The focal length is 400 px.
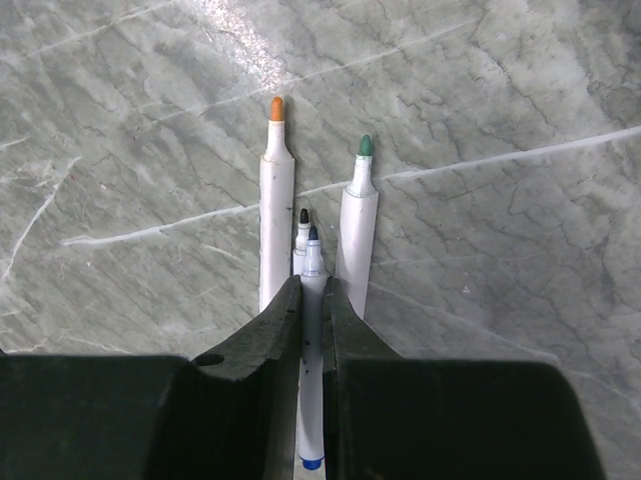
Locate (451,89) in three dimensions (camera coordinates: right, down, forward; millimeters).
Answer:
(39, -47, 124)

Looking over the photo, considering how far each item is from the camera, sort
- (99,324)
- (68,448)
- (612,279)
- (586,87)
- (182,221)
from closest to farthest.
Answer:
(68,448) → (586,87) → (612,279) → (182,221) → (99,324)

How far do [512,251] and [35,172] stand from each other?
203 mm

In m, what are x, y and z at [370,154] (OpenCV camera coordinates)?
(0.014, -0.028, 0.134)

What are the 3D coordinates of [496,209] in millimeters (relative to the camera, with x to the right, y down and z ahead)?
(58, -10, 136)

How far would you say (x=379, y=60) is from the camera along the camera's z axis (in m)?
0.125

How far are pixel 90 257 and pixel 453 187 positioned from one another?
0.168 metres

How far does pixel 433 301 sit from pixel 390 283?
1.8 centimetres

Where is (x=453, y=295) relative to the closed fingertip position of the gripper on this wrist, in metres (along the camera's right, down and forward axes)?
(0.054, 0.004, 0.004)

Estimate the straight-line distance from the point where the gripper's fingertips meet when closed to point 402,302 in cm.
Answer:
3.7

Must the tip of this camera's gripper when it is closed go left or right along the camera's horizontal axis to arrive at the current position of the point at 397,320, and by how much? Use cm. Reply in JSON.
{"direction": "right", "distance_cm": 3.4}

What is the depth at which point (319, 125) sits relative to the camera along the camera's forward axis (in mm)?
138

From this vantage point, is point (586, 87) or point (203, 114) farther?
point (203, 114)

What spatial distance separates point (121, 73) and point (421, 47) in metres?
0.109

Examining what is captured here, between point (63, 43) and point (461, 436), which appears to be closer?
point (461, 436)

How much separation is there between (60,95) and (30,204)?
2.33 inches

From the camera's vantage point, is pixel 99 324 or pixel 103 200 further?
pixel 99 324

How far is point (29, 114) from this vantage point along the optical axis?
16.3cm

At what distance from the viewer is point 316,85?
13.3 centimetres

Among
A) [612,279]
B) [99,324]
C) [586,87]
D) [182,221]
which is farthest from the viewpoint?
[99,324]

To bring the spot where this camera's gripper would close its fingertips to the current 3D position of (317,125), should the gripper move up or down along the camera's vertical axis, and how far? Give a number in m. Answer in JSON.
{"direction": "up", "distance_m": 0.058}

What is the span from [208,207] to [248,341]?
0.089m

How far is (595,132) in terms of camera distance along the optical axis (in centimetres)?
12.0

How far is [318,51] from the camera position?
12.8cm

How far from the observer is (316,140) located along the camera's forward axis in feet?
0.460

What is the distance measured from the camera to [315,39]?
127mm

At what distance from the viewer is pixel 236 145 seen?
0.484ft
